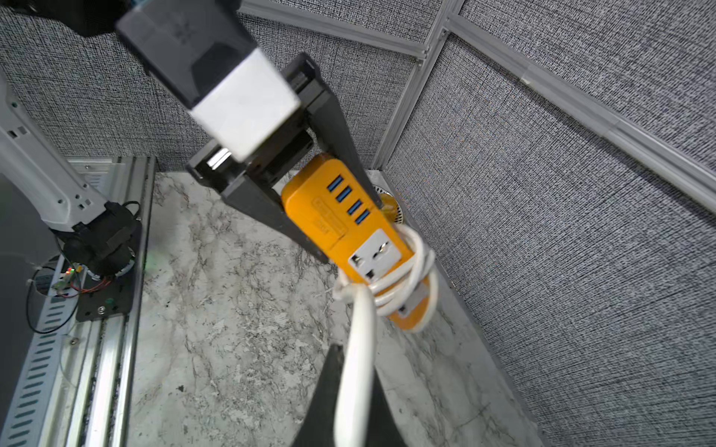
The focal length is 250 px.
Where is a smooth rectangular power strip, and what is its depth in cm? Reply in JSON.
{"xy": [329, 205], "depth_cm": 16.1}
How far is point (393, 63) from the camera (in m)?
0.743
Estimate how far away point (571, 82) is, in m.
0.481
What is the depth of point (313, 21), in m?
0.578
